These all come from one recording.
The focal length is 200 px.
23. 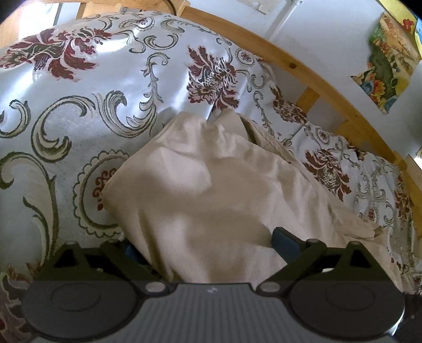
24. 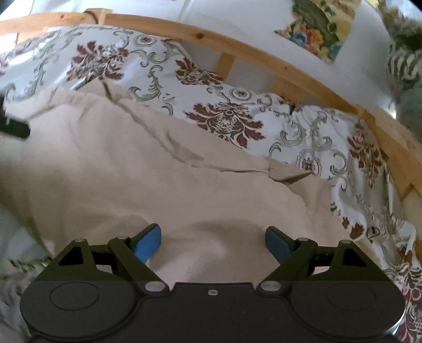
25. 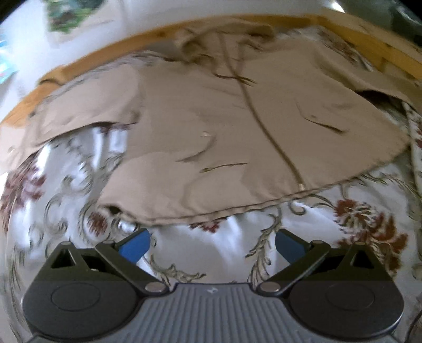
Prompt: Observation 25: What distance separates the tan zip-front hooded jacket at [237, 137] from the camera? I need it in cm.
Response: I'd say 29.5 centimeters.

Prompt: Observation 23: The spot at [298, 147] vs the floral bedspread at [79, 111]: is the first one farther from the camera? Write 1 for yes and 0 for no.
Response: 1

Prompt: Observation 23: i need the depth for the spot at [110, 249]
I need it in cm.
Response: The camera is 8.3 centimeters from the spot at [110, 249].

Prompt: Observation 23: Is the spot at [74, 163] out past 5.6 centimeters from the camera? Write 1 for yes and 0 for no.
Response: 1

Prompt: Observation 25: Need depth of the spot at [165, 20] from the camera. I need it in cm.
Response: Roughly 51.9 centimeters from the viewpoint.

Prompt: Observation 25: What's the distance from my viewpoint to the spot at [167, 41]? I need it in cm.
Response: I'd say 54.1 centimeters.

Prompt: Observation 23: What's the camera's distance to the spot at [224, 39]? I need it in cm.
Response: It's roughly 41.1 centimeters from the lens.

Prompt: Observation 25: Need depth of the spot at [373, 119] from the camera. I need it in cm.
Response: 31.3 centimeters from the camera.

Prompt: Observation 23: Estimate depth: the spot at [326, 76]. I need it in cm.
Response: That's 53.7 centimeters.

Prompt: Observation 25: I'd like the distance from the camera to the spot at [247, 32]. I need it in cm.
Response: Maybe 53.1 centimeters.

